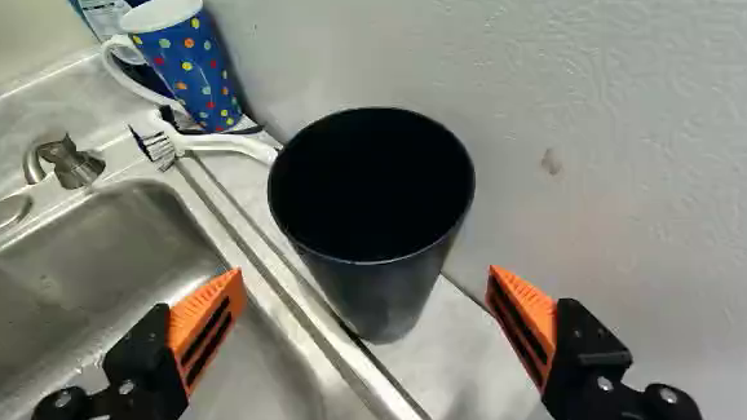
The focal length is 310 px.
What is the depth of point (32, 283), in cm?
37.3
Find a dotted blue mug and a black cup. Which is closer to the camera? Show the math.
Dotted blue mug: pixel (171, 36), depth ≈ 31.7 cm
Black cup: pixel (331, 191), depth ≈ 18.5 cm
Compare the depths: 18.5 < 31.7
Closer to the camera: black cup
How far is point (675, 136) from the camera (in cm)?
9.9
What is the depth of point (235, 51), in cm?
36.3
